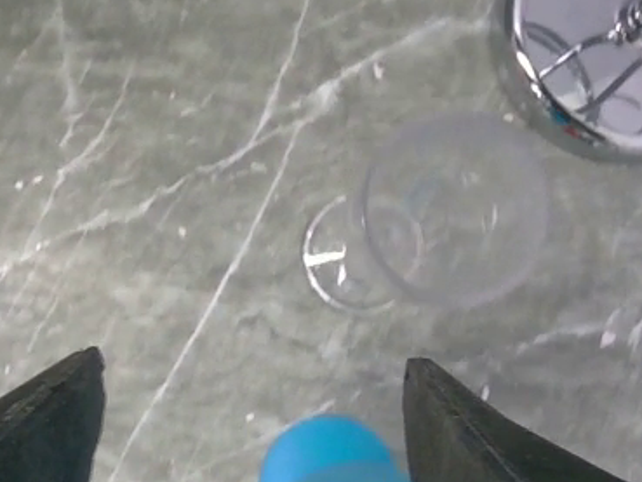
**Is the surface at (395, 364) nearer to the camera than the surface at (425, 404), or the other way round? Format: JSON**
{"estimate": "surface at (425, 404)"}

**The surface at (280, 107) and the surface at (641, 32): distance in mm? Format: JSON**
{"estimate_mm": 196}

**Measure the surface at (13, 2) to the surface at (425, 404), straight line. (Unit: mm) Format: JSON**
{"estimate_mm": 382}

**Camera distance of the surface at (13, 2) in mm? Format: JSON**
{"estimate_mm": 416}

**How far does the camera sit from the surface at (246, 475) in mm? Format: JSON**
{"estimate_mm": 405}

